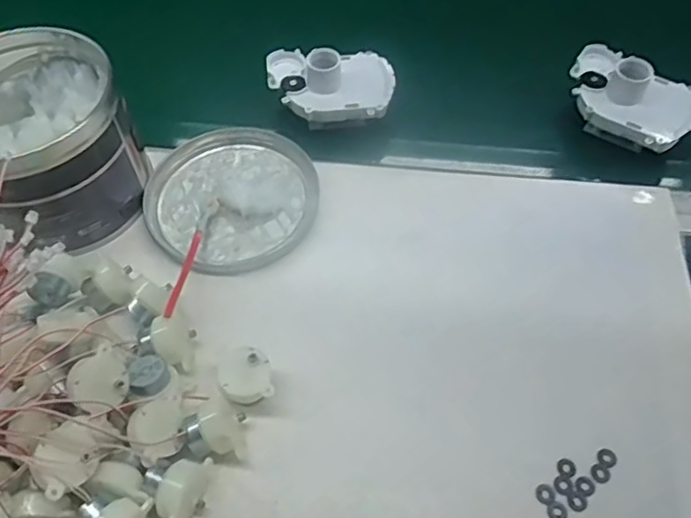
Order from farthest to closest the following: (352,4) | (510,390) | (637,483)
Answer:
(352,4)
(510,390)
(637,483)

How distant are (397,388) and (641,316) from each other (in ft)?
0.56

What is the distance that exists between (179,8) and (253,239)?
47.19 inches

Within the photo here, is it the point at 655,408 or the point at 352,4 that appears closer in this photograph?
the point at 655,408

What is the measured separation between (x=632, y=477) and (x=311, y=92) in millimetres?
350

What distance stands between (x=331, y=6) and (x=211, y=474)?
1.17 meters

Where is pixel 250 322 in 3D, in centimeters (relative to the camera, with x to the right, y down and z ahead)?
(-6.4, 4.3, 41.9)

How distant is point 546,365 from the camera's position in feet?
1.30

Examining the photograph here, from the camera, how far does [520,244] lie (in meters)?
0.44

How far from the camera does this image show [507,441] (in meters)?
0.37

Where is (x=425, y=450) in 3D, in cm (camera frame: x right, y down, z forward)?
(4.7, 11.4, 36.9)

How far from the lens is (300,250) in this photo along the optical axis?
0.45 metres

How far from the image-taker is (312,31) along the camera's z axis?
54.40 inches

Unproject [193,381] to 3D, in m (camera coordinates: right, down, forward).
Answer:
(-0.096, 0.078, 0.390)

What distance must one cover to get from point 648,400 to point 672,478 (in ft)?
0.15

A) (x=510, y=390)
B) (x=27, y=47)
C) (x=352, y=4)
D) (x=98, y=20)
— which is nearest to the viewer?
(x=510, y=390)

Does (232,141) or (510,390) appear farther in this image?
(232,141)

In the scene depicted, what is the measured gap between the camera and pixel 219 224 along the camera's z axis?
1.524 ft

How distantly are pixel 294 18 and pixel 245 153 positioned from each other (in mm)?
985

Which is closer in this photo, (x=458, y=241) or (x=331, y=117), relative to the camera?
(x=458, y=241)

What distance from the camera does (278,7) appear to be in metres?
1.37

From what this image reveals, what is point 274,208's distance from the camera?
465 mm

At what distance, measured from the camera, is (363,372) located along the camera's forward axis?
1.319 feet
